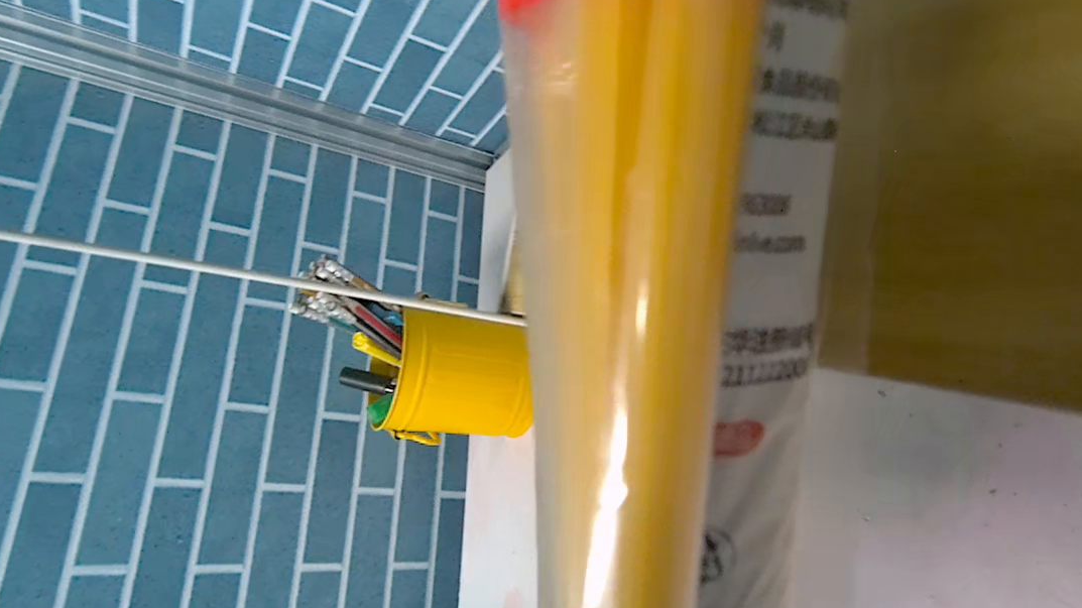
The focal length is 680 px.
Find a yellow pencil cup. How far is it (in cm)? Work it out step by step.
Pixel: (462, 386)
Endpoints: (457, 431), (462, 318)
Size in the image = sqrt((462 - 457)^2 + (431 - 318)^2) = 113 px
Physical size: about 8.0 cm
Depth = focal length * physical size / size in the image = 680 * 8.0 / 113 = 48.1 cm
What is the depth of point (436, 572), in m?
0.64
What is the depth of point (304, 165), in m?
0.67
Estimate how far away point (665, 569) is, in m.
0.06
